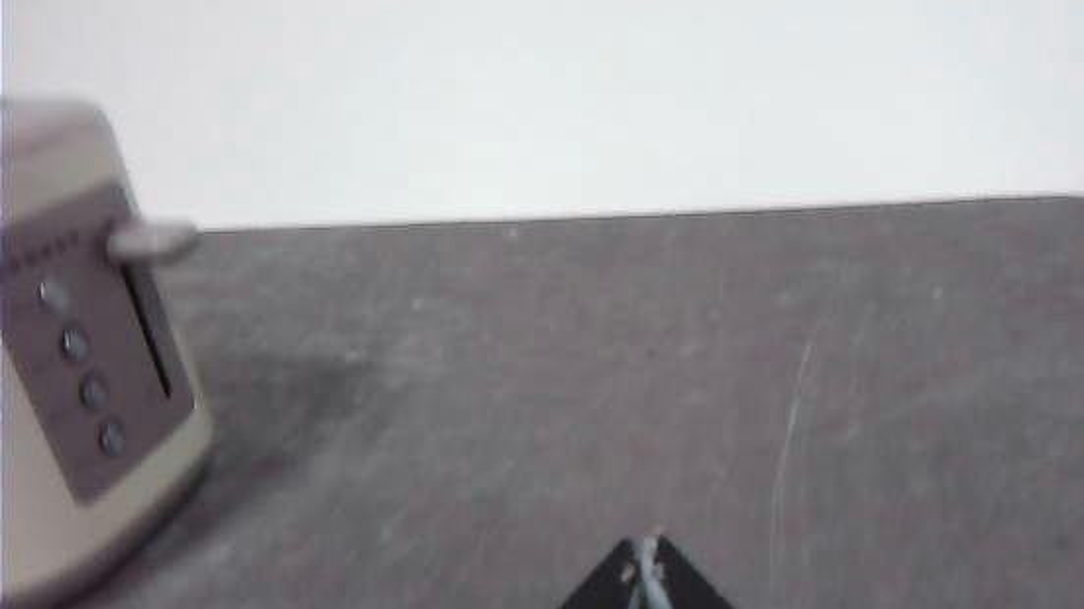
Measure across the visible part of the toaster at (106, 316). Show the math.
Actual size ≈ 17.9 cm
Edges: (106, 122), (106, 568)
Apparent size = 568 − 122 = 446 px
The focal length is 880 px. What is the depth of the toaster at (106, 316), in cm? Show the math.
Distance = focal length × actual size / apparent size = 880 × 17.9 / 446 = 35.3 cm
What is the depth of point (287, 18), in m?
0.730
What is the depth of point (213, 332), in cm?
60.2
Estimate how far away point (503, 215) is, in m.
0.796
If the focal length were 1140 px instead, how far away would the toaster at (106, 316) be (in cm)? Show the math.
Distance = focal length × actual size / apparent size = 1140 × 17.9 / 446 = 45.8 cm
